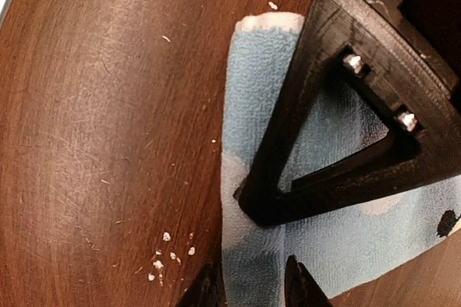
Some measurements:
Q: Along the approach direction, how far is the towel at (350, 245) past the fingertips?
(1) 2.4 cm
(2) 1.4 cm
A: 1
Q: Does the extended centerline of the gripper come within 4 cm of the towel?
(1) Yes
(2) No
A: 2
